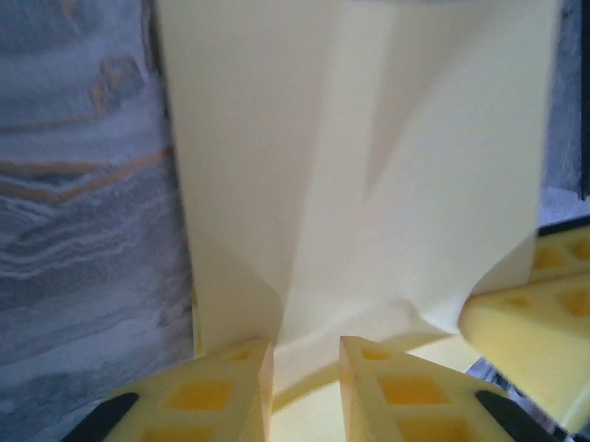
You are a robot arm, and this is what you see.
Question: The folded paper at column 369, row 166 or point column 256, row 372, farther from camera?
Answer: folded paper at column 369, row 166

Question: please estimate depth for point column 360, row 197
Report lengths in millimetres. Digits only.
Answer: 95

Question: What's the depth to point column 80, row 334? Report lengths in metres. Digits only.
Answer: 0.065

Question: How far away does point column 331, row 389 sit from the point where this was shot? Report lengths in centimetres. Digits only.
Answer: 11.1

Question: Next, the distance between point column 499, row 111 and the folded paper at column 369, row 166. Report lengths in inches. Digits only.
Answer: 1.8

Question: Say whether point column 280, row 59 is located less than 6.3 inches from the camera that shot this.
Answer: Yes.

